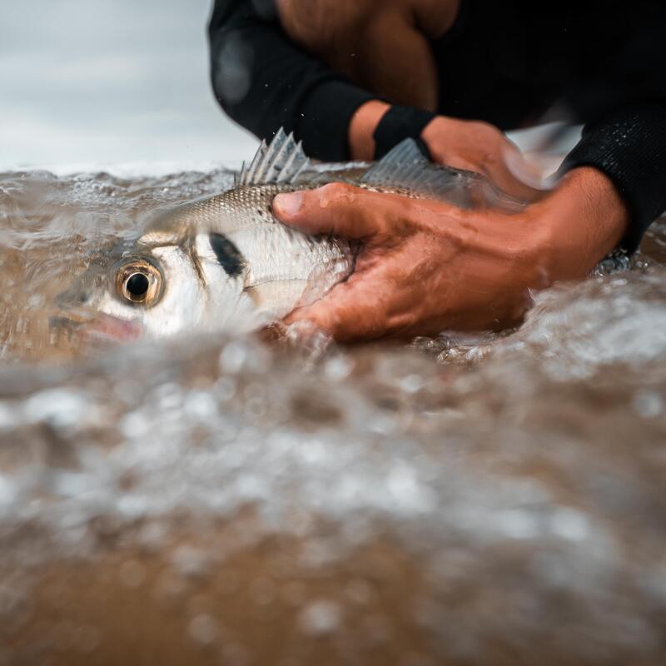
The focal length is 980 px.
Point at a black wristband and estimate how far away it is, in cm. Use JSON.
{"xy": [400, 129], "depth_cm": 62.0}
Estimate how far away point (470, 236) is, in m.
0.47
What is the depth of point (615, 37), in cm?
65.4
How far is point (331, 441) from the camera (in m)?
0.32
